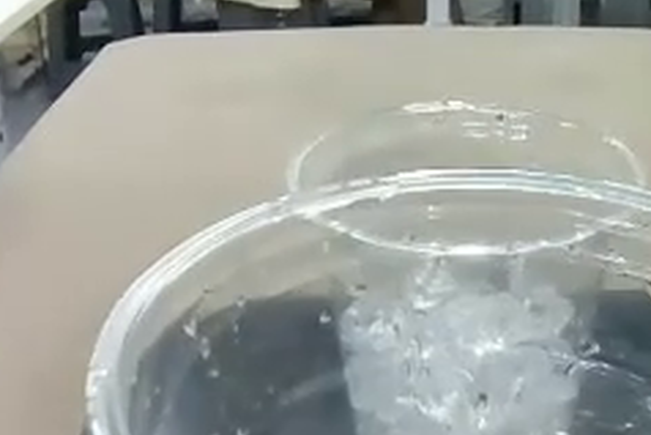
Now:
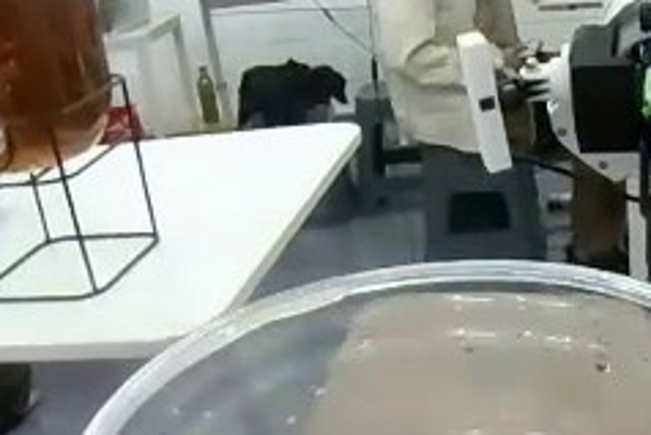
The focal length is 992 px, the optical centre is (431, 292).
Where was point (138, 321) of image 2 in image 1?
out of view
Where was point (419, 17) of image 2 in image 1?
out of view
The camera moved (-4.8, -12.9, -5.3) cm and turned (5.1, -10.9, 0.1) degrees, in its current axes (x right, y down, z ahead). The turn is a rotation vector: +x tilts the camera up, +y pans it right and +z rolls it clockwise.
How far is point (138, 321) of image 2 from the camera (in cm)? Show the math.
Match in image 1: out of view, so can't triangulate
Depth ≈ 79.9 cm
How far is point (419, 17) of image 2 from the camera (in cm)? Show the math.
Match in image 1: out of view, so can't triangulate
Depth ≈ 219.8 cm
